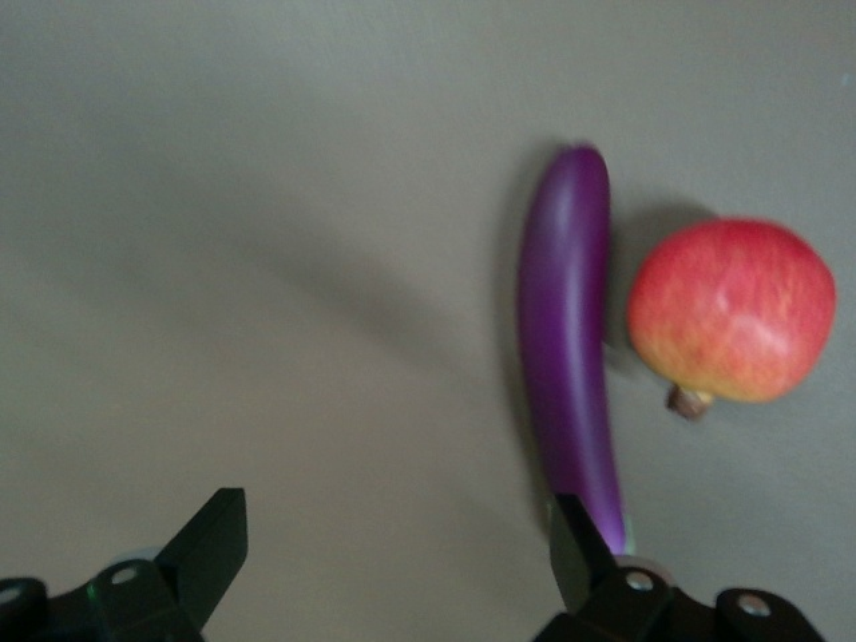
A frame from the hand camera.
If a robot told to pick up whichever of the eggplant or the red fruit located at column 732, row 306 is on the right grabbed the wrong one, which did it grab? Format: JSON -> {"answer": "the eggplant"}
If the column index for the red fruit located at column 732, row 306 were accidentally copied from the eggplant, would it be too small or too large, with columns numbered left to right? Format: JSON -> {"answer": "too small"}
